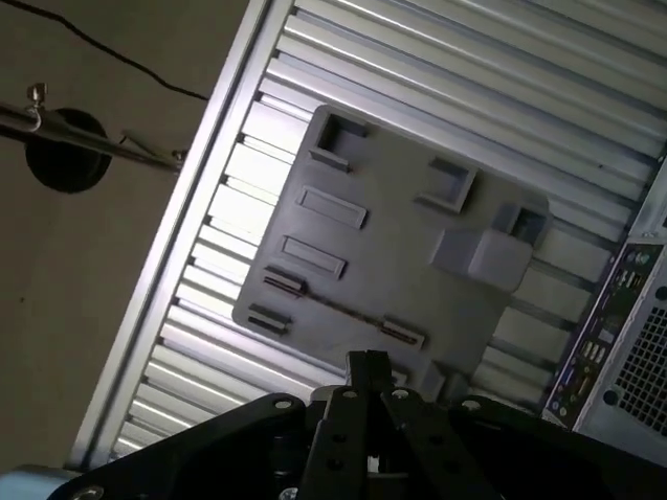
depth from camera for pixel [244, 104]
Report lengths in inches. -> 14.3 inches from the camera.
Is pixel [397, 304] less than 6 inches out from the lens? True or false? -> False.
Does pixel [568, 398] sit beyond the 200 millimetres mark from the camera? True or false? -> True.
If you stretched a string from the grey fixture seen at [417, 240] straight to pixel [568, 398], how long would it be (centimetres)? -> Looks like 17.6 centimetres.
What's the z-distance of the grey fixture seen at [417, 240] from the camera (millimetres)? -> Depth: 354 millimetres.
